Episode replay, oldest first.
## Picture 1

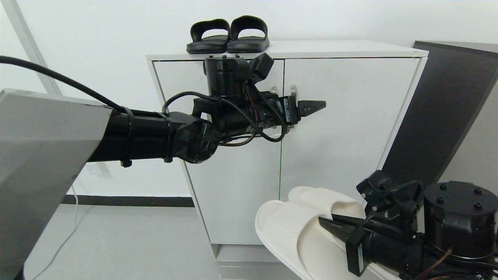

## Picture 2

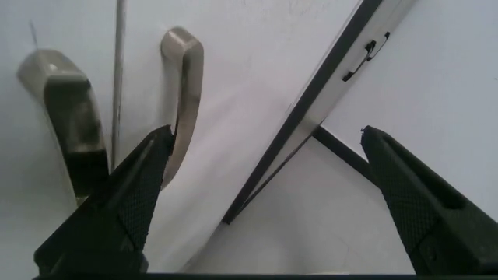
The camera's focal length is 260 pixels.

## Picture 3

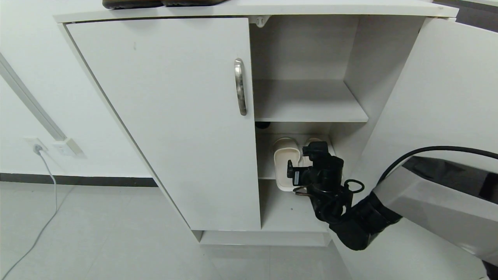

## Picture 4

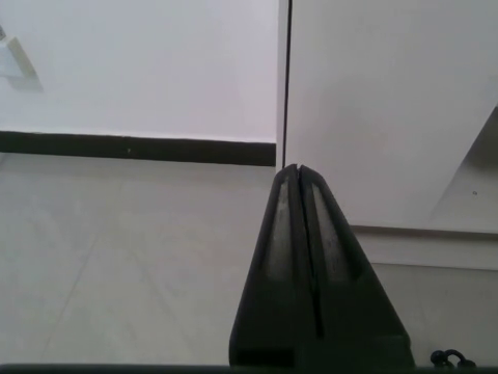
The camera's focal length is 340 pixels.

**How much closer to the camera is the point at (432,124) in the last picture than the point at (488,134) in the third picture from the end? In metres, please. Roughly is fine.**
0.40 m

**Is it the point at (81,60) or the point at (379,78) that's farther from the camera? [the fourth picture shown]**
the point at (81,60)

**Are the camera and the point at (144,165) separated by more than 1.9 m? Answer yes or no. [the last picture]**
no

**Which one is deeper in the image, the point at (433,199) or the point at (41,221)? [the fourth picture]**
the point at (41,221)

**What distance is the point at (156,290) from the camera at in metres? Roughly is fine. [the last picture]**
around 0.69 m

